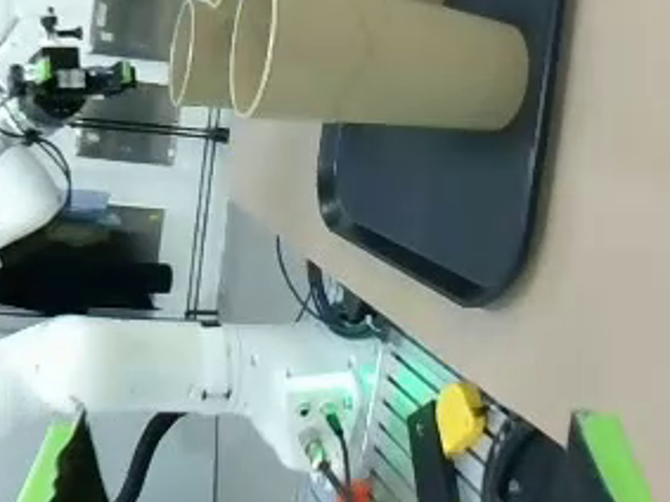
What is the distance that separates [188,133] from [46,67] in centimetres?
342.9

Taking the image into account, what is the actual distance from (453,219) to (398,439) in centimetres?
44.6

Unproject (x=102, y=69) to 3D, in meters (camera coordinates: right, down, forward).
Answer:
(-0.268, -0.207, 0.953)

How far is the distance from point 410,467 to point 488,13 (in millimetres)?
539

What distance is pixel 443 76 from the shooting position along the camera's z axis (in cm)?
45.7

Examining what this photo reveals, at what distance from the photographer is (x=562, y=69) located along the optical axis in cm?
45.3

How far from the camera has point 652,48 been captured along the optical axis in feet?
1.26

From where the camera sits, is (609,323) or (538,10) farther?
(538,10)

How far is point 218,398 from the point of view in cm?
98.9

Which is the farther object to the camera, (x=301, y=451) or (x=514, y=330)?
(x=301, y=451)

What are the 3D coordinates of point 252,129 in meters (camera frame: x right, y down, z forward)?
(-0.102, -0.150, 1.048)

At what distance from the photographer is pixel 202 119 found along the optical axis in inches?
169.08

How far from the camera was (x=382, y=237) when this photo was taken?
0.65 metres

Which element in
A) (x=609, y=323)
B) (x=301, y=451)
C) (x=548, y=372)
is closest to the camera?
(x=609, y=323)

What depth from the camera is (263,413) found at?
1009mm

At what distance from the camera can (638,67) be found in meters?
0.39

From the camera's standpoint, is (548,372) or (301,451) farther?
(301,451)

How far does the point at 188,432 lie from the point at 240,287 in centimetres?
100.1

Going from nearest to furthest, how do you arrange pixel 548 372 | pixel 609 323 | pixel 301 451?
pixel 609 323 → pixel 548 372 → pixel 301 451

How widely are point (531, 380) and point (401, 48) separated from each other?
0.636ft

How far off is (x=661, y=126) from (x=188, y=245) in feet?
13.53

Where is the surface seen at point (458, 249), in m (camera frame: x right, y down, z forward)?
(0.078, 0.000, 0.542)

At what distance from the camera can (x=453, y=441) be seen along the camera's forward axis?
0.79 meters
